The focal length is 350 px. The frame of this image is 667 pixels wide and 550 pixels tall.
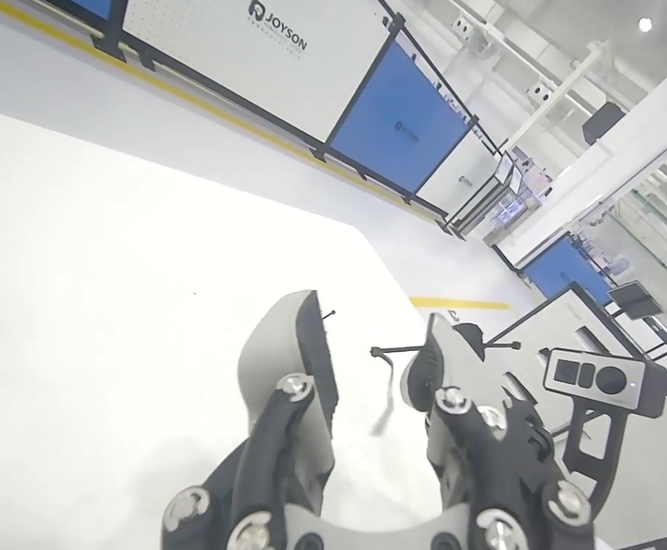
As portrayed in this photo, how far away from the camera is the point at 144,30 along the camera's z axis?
6.116 feet

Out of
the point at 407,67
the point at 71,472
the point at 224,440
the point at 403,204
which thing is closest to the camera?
the point at 71,472

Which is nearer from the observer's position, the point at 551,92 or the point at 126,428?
the point at 126,428

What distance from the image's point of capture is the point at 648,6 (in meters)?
3.166

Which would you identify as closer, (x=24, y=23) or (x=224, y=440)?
(x=224, y=440)

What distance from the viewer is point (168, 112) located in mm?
1775

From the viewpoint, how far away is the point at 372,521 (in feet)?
0.910

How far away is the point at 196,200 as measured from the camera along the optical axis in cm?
46.2

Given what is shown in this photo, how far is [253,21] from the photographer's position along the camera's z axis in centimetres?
194.0

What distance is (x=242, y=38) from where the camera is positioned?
1.984 metres

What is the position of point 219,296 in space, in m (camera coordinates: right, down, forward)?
(-0.122, 0.025, 0.374)

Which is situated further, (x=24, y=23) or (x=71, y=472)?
(x=24, y=23)

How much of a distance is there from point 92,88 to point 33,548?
1839 millimetres

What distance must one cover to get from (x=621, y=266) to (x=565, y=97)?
227.8 centimetres

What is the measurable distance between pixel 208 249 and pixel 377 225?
2.014 m

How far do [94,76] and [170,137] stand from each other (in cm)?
37.7

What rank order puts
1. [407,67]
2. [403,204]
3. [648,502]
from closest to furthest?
[648,502] < [407,67] < [403,204]

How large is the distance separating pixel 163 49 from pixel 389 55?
4.149 ft

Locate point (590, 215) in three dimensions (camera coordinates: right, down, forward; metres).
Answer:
(2.568, -0.610, 3.058)

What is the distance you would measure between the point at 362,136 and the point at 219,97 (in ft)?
3.135

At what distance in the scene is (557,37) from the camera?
14.090 ft

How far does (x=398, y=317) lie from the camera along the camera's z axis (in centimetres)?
56.9

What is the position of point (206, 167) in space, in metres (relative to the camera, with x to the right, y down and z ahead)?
(-0.561, -0.472, 1.641)
